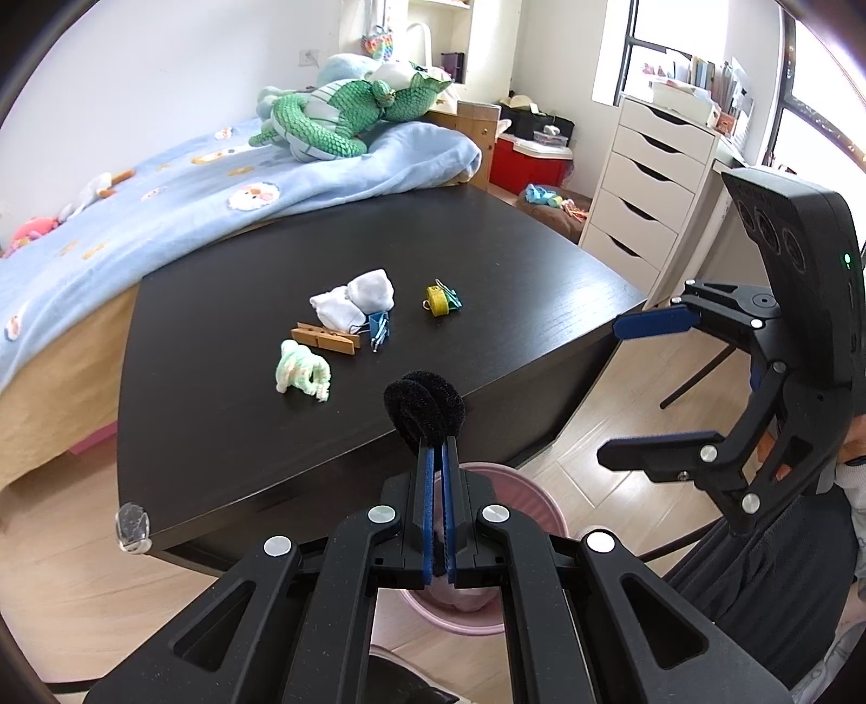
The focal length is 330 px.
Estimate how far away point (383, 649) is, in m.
0.379
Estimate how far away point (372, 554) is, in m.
0.068
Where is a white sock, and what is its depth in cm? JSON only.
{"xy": [338, 314], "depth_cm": 26.0}
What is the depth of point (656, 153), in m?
0.688
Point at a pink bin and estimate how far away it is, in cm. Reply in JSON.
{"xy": [512, 487], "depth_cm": 40.3}
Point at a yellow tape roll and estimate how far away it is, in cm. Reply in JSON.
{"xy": [437, 304], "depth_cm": 28.6}
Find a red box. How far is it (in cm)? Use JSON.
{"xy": [512, 169], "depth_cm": 147.7}
